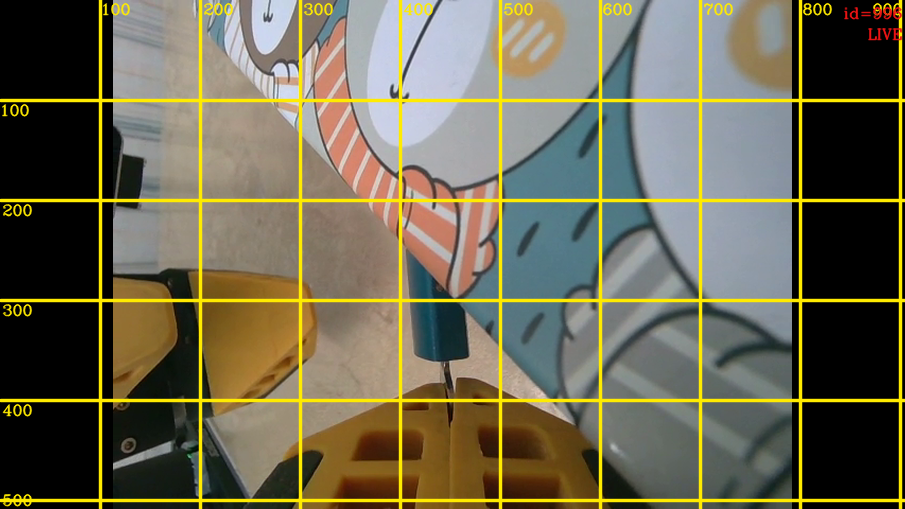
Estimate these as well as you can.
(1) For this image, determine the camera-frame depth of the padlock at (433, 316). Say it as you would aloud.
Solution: Eight centimetres
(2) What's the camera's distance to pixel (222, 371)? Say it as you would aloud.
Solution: Sixteen centimetres
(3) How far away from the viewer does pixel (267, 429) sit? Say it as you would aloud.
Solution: Twenty-eight centimetres
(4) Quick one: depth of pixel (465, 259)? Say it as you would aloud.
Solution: Six centimetres
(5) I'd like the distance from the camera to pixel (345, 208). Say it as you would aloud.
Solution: Twenty centimetres
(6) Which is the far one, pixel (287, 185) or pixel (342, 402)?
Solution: Pixel (287, 185)
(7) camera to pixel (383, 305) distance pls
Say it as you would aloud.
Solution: Eighteen centimetres
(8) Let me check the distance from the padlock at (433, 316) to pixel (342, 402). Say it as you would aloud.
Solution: Fifteen centimetres
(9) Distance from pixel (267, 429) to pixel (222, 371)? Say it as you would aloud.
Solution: Fourteen centimetres
